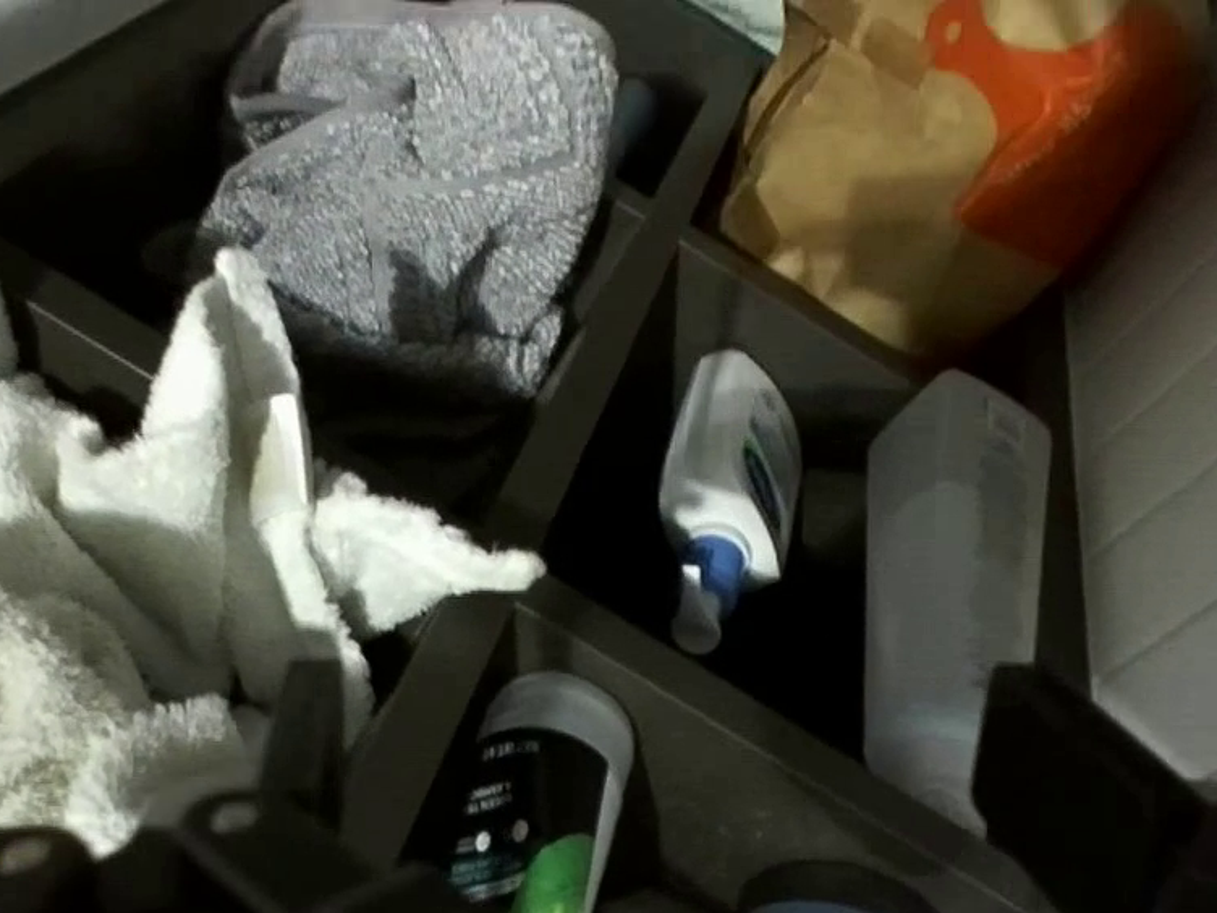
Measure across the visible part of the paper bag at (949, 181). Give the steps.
True size ≈ 21.3 cm
Opposite edges: (732, 181), (1143, 181)
Size in the image = 1143 - 732 = 411 px
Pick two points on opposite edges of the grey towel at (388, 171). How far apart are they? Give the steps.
True size ≈ 15.6 cm
Opposite edges: (243, 141), (593, 214)
Size in the image = √((593 - 243)² + (214 - 141)²) = 358 px
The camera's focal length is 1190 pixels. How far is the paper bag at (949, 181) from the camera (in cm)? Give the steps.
Distance from the camera = focal length × true size / size in the image = 1190 × 21.3 / 411 = 61.7 cm
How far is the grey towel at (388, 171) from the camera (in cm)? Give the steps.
Distance from the camera = focal length × true size / size in the image = 1190 × 15.6 / 358 = 51.9 cm
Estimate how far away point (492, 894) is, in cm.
32.9
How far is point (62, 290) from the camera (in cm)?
35.8
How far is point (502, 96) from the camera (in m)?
0.469
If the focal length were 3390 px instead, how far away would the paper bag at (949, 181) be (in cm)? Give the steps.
Distance from the camera = focal length × true size / size in the image = 3390 × 21.3 / 411 = 175.7 cm
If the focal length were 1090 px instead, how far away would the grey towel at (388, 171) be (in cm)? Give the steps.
Distance from the camera = focal length × true size / size in the image = 1090 × 15.6 / 358 = 47.5 cm
